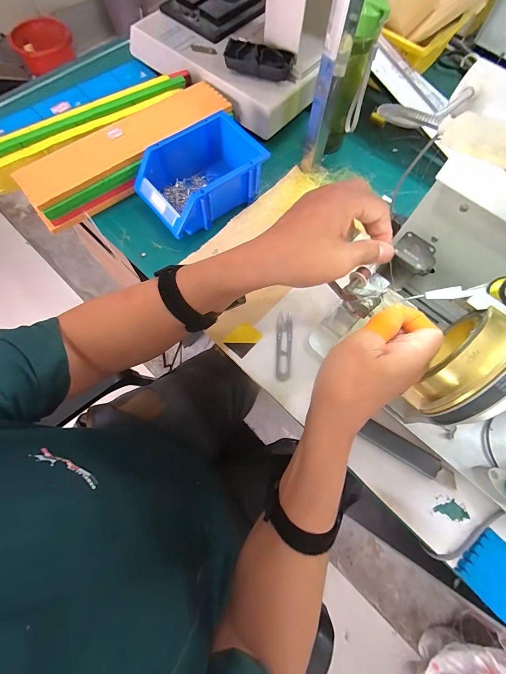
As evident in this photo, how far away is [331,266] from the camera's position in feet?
0.839

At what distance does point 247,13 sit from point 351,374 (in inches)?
29.90

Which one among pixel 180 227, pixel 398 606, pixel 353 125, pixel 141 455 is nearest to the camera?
pixel 141 455

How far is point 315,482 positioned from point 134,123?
609 mm

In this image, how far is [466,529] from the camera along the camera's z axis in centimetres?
35.8

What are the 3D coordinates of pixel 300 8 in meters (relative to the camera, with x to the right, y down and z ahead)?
(0.073, -0.504, 0.458)

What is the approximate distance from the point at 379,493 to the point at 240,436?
1.133 feet

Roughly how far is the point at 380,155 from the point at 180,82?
1.272 feet

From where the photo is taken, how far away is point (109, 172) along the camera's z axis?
0.465 meters

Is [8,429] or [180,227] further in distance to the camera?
[180,227]

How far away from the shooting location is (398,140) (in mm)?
553

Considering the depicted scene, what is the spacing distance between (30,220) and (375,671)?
2175 mm

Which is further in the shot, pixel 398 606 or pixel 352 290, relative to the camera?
pixel 398 606

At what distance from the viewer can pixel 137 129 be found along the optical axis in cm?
50.9

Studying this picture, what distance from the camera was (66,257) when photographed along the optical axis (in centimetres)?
144.3

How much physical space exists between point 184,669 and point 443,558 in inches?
11.90

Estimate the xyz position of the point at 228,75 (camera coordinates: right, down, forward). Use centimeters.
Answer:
(-4.3, -46.4, 53.1)

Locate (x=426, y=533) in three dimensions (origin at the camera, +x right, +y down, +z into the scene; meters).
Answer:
(0.209, 0.236, 0.359)

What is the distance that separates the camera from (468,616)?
87.2 cm

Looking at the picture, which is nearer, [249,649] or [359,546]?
[249,649]

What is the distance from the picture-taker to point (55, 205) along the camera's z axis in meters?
0.441

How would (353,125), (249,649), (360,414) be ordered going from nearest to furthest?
(360,414), (249,649), (353,125)

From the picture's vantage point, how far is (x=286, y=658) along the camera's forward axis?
0.874ft
